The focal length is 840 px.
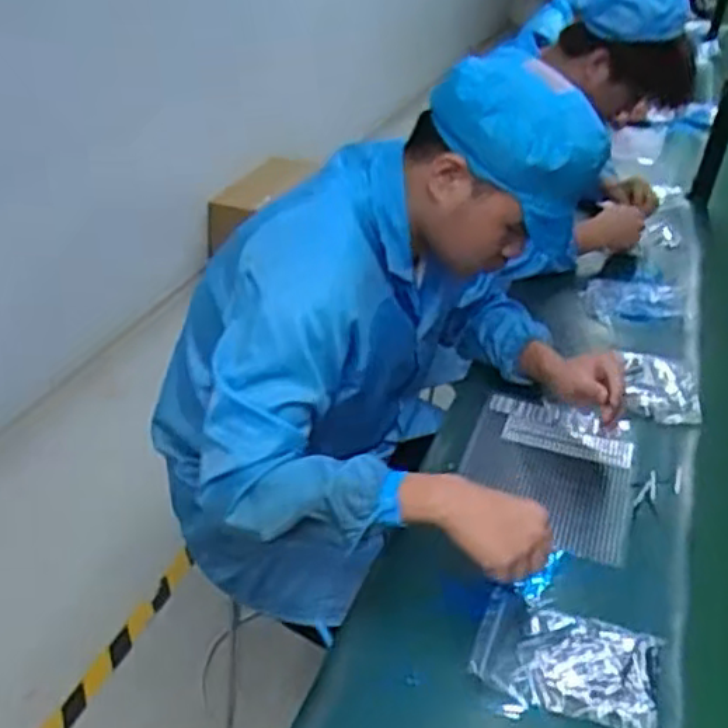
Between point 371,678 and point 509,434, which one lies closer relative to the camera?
point 371,678

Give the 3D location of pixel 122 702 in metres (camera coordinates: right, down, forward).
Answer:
(-0.460, 0.645, 1.599)

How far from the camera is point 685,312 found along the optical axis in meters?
1.482

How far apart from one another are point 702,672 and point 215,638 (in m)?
1.019

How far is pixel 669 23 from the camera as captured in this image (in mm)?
1438

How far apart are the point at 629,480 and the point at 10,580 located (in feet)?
4.024

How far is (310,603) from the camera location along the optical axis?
1137 millimetres

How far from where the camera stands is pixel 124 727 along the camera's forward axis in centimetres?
155.7

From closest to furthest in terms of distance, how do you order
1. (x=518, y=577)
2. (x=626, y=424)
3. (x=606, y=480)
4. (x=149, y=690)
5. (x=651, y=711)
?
(x=651, y=711), (x=518, y=577), (x=606, y=480), (x=626, y=424), (x=149, y=690)

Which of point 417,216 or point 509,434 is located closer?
point 417,216

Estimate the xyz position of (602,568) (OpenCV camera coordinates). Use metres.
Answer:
(0.278, 0.239, 0.978)

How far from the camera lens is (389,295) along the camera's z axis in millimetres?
1019

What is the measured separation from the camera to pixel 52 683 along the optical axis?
1.568 m

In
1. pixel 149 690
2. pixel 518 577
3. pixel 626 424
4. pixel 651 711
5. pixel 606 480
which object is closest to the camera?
pixel 651 711

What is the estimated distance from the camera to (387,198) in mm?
1025

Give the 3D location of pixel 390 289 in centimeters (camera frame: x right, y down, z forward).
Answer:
(3.2, -9.0, 102.2)

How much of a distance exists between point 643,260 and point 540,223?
2.740 feet

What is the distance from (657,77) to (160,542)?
1.357 metres

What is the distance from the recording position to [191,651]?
5.463 feet

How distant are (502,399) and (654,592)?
1.274 feet

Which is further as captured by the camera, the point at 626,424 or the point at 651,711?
the point at 626,424

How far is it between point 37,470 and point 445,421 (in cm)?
98.8

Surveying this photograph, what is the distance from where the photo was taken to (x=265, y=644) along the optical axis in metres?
1.643
